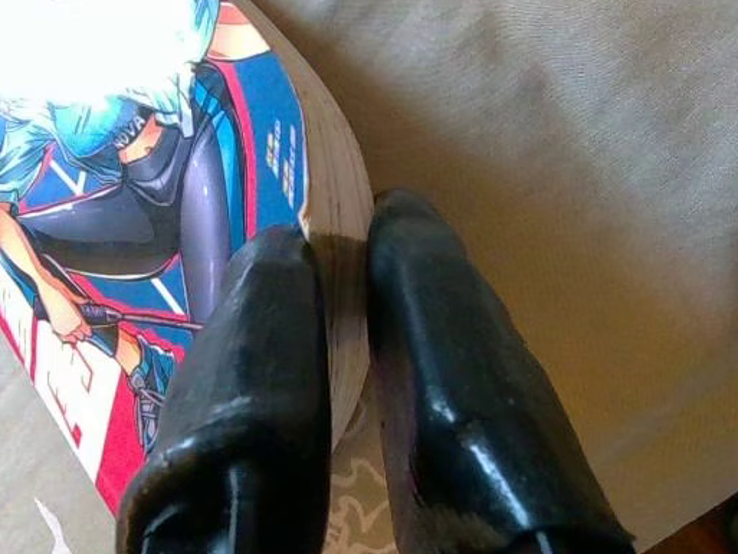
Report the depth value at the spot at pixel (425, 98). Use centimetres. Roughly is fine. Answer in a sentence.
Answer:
The depth of the spot at pixel (425, 98) is 12 centimetres.
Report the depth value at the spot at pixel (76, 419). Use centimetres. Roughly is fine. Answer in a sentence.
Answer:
The depth of the spot at pixel (76, 419) is 18 centimetres.
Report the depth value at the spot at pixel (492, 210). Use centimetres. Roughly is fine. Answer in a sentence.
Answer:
The depth of the spot at pixel (492, 210) is 12 centimetres.
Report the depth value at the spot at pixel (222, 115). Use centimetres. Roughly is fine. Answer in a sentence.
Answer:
The depth of the spot at pixel (222, 115) is 12 centimetres.
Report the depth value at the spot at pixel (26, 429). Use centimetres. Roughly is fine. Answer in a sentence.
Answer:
The depth of the spot at pixel (26, 429) is 17 centimetres.
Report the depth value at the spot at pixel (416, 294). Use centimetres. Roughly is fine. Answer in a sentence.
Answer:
The depth of the spot at pixel (416, 294) is 7 centimetres.
